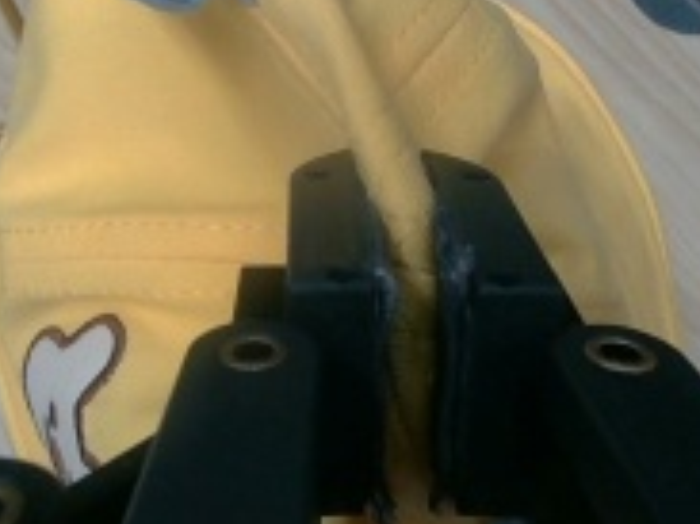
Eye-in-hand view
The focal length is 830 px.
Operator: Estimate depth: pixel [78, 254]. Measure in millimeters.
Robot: 142 millimeters.
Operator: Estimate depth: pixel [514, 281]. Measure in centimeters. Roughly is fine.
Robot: 8 centimeters.
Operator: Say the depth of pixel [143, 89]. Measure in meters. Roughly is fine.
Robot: 0.15 meters.
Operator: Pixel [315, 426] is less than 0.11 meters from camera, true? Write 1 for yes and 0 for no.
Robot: 1
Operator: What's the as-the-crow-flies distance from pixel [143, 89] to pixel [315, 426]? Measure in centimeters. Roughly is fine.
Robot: 10 centimeters.
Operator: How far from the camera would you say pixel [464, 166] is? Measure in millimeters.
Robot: 109 millimeters.
